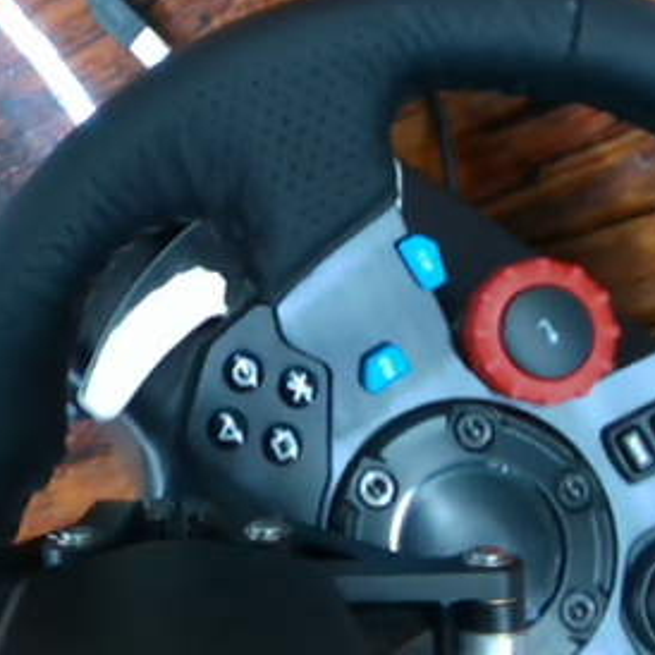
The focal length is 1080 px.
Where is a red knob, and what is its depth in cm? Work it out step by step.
Position in the image: (541, 328)
Edge pixels: (467, 313), (615, 350)
Apparent size = sqrt((615 - 467)^2 + (350 - 313)^2) = 153 px
Actual size: about 3.6 cm
Depth = focal length * actual size / apparent size = 1080 * 3.6 / 153 = 25.4 cm
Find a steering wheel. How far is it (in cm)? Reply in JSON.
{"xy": [237, 142], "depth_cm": 25.3}
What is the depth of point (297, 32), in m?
0.253
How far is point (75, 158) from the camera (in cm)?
24.9
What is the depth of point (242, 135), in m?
0.253
